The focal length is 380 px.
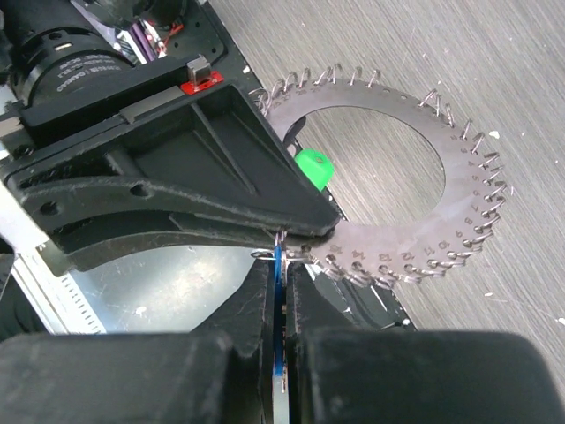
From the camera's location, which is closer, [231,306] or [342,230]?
[231,306]

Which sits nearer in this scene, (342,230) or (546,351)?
(342,230)

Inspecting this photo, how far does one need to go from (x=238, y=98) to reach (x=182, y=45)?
1.279 ft

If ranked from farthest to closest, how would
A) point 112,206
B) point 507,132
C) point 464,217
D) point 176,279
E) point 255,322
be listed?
point 176,279, point 507,132, point 464,217, point 112,206, point 255,322

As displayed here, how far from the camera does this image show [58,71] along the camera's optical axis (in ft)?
0.574

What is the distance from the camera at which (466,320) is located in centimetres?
45.9

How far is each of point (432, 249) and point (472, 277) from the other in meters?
0.329

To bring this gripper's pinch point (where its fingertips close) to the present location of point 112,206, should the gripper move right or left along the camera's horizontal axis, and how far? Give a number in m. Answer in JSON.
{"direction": "left", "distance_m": 0.068}

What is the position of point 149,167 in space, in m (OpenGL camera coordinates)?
(-0.055, 0.018, -0.160)

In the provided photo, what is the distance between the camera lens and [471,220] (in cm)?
17.9

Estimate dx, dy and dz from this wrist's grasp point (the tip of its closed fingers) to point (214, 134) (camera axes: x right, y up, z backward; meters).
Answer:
(-0.029, 0.053, -0.015)

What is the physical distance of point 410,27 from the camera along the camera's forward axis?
0.421m

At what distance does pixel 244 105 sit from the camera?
17.4cm

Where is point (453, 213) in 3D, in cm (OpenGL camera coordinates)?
(8.2, -0.1, -18.2)

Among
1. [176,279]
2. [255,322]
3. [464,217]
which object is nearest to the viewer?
[255,322]

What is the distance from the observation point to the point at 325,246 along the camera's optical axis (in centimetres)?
16.7

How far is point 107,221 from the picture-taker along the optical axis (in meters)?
0.174

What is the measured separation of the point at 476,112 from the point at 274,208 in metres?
0.351

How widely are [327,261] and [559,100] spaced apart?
0.375 meters

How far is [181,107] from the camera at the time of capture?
161 millimetres

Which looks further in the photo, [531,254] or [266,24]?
[266,24]

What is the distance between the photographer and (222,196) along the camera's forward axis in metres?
0.159

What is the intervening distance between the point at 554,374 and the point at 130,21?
2.084 ft

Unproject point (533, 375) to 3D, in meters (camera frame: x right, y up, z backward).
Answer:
(0.022, -0.014, -0.032)

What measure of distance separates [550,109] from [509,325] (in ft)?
0.815

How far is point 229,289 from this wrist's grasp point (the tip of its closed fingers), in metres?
0.431

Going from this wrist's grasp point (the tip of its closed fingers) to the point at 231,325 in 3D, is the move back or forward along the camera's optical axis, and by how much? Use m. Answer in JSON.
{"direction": "back", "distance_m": 0.069}
